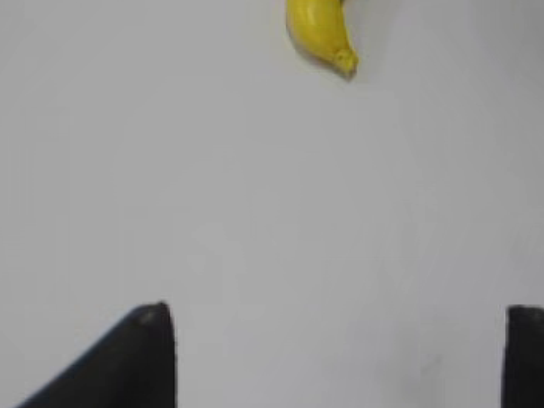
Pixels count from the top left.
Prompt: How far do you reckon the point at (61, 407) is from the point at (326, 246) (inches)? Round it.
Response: ~12 in

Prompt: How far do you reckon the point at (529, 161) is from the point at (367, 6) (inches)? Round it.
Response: ~6 in

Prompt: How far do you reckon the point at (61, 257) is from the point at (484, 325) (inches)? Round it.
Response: ~8 in

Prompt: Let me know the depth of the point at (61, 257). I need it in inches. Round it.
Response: The camera is 15 in from the point at (61, 257).

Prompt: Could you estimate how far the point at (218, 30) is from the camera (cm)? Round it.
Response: Looks like 46 cm.

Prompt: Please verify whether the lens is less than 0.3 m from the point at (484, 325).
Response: no

